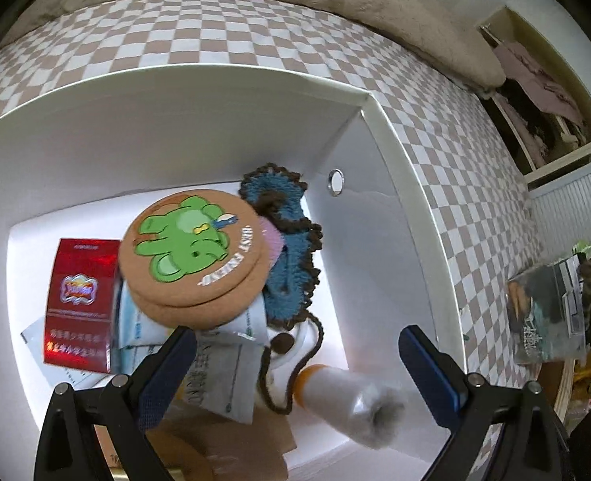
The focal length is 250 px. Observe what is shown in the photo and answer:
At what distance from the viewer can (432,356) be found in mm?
76

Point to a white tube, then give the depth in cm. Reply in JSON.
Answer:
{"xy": [349, 400], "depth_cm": 10.8}

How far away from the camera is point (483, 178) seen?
462mm

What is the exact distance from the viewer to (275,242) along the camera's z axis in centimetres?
17.1

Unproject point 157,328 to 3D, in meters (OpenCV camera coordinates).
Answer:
(-0.082, 0.050, 0.121)

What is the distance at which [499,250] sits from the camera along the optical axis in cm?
39.8

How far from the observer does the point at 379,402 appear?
0.352ft

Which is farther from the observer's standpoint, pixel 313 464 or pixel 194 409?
pixel 313 464

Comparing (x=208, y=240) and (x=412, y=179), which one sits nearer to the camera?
(x=412, y=179)

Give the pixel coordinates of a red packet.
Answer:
[81, 300]

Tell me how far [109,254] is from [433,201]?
39.0cm

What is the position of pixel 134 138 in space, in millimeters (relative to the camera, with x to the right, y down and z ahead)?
(-95, -63, 114)

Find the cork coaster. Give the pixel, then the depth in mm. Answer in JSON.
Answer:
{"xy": [192, 240], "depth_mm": 142}

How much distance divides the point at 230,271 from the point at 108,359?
0.315 ft

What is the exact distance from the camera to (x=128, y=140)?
0.112m

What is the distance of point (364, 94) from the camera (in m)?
0.133

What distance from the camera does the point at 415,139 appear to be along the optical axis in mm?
360

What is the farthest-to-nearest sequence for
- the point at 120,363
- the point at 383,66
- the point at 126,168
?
the point at 383,66, the point at 126,168, the point at 120,363

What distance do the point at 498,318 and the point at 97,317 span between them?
568mm

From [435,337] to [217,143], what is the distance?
17.8 cm
